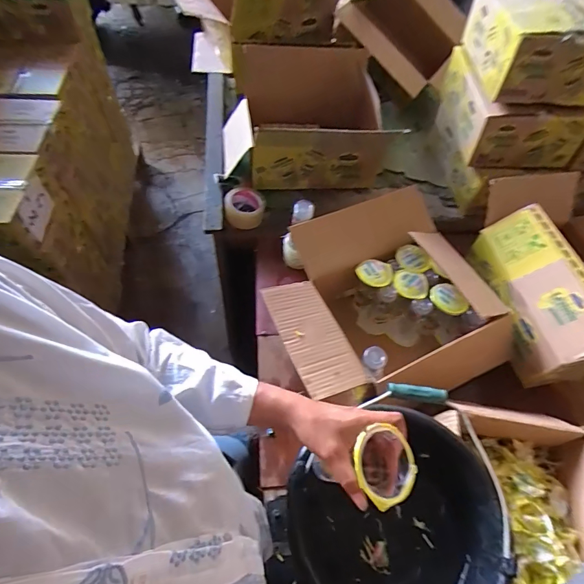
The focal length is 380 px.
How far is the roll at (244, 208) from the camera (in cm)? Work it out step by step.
Endpoints: (244, 187), (244, 230)
Physical size: about 10.9 cm
Size in the image = 230 - 187 = 43 px
Distance from the camera = focal length * physical size / size in the image = 380 * 10.9 / 43 = 96.3 cm
